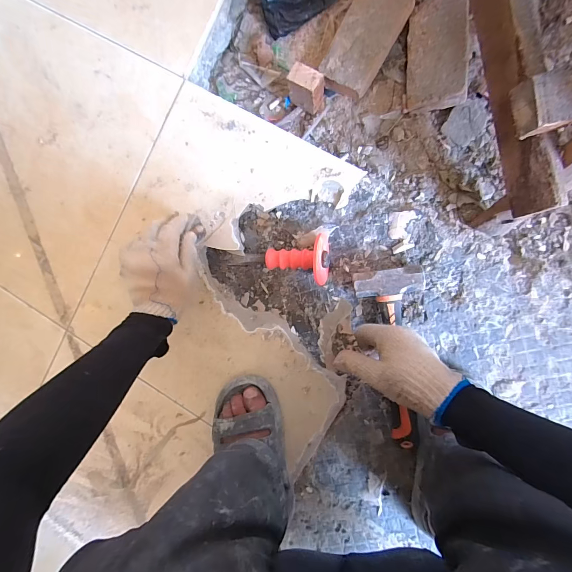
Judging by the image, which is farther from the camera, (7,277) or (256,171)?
(7,277)

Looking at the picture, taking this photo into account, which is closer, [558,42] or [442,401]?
[442,401]

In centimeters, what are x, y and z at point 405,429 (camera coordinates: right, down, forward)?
(18.3, 22.0, 49.7)

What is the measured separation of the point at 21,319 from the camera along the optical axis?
606 millimetres

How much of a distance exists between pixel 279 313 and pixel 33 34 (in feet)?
2.232

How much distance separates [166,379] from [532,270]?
2.037 feet

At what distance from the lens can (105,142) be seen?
0.559 m

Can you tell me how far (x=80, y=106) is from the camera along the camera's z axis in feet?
1.852

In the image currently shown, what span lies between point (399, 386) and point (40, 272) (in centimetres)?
64.9

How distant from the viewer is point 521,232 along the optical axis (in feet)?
1.874

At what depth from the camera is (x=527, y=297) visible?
0.488 metres

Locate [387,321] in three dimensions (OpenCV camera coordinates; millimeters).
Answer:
(154, 54, 490)

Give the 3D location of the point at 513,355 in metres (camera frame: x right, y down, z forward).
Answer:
(0.346, 0.106, 0.497)

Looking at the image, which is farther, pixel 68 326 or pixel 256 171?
pixel 68 326

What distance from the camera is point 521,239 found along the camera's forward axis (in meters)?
0.572

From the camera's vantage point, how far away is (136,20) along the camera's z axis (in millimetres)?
543

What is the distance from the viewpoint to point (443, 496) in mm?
398

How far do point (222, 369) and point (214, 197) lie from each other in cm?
29.5

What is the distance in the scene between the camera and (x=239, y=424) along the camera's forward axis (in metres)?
0.500

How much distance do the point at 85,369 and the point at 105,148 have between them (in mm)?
419

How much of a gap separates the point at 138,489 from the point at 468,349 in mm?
628

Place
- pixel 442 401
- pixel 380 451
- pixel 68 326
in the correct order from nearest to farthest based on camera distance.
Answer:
pixel 442 401, pixel 380 451, pixel 68 326

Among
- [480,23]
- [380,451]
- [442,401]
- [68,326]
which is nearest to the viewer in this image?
[442,401]
